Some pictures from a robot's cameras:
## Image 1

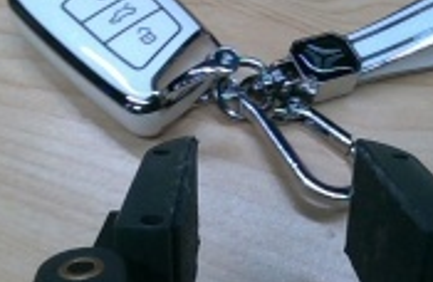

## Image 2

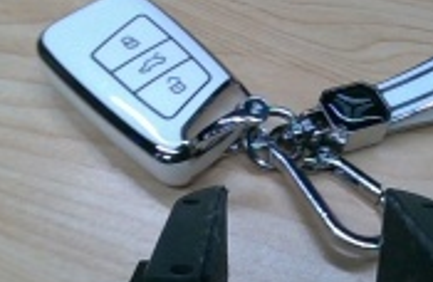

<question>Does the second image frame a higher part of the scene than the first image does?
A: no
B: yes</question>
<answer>B: yes</answer>
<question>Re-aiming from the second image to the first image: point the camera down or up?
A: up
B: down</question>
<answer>B: down</answer>
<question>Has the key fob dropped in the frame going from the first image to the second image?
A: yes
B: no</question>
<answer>A: yes</answer>
